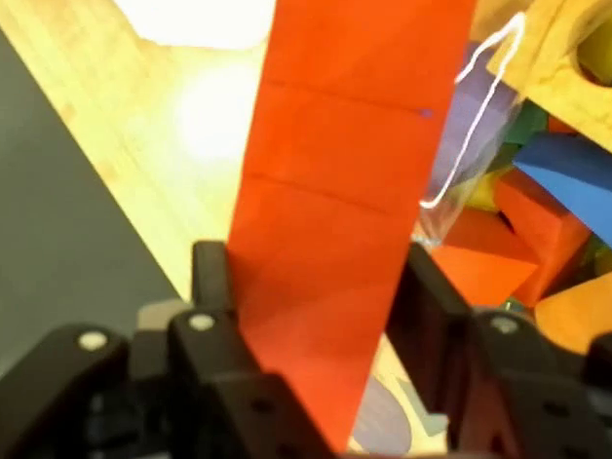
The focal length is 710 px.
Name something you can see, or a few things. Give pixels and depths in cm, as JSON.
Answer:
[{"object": "long orange-red block", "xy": [358, 102], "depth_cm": 14.6}]

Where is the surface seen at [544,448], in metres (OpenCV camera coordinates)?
(0.029, 0.027, 0.095)

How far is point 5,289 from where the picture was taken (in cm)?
215.4

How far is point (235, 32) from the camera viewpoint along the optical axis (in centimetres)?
48.6

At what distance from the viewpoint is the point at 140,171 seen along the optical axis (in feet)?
1.883

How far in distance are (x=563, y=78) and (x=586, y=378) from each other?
21.7 cm

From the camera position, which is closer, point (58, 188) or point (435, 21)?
point (435, 21)

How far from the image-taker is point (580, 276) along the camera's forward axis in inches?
15.31

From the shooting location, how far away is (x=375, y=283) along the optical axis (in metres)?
0.156

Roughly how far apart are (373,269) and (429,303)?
0.045 feet

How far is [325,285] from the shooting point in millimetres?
158

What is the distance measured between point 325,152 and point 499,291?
257mm

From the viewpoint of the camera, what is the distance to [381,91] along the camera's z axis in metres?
0.145

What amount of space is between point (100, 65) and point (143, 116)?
52 mm

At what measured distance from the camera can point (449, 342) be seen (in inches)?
5.50

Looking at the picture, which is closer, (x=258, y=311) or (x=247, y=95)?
(x=258, y=311)

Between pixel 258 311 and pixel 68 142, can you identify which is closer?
pixel 258 311

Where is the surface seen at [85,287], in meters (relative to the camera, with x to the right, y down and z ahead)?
(-0.652, 0.175, 2.049)
